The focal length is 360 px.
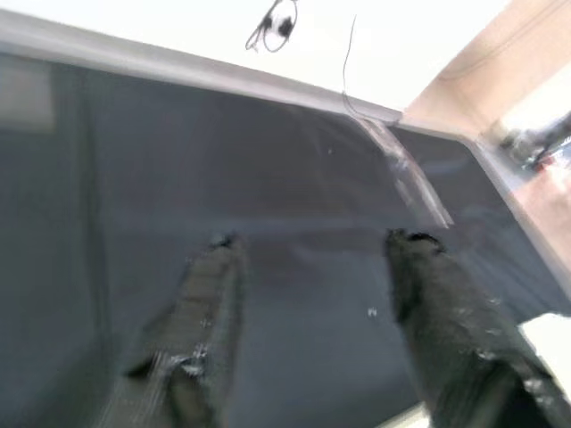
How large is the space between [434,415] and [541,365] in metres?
0.02

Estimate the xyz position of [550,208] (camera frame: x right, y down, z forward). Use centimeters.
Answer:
(55.8, -0.3, 76.2)

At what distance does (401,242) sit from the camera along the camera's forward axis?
9.1cm

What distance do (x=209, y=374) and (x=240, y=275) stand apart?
0.03 metres

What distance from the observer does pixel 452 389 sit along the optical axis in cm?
6.4

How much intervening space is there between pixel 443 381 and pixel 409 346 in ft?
0.05

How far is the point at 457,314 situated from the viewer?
65 millimetres

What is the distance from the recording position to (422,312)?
0.07m

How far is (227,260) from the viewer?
0.263 ft

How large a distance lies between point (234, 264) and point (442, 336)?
4.4cm

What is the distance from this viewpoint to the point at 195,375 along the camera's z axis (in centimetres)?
5.9

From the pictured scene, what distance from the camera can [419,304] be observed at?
0.07 metres

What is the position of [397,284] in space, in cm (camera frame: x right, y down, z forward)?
(2.7, 1.8, 8.8)

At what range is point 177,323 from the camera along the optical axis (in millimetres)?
64

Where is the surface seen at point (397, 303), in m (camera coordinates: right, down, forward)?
(0.027, 0.023, 0.087)

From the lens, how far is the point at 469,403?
0.06m
